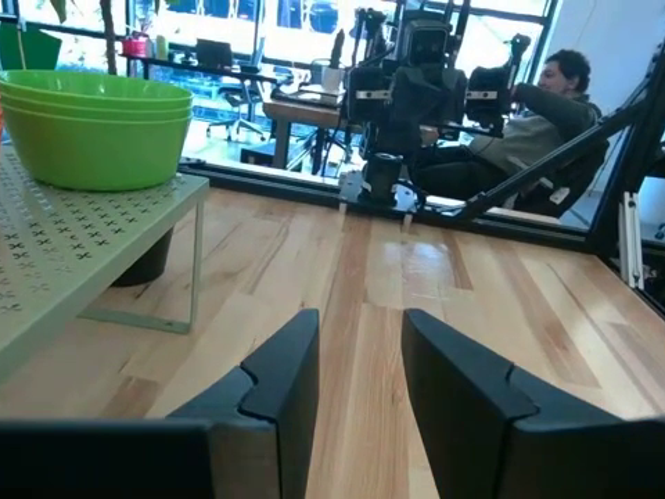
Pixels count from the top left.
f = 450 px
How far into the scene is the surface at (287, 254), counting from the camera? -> around 56.3 centimetres
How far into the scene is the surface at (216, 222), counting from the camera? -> around 62.7 centimetres
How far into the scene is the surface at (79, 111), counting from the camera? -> around 24.2 centimetres
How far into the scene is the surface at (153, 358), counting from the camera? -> around 34.9 centimetres
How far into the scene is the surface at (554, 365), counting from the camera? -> around 42.2 centimetres
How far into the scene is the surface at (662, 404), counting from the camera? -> around 39.0 centimetres
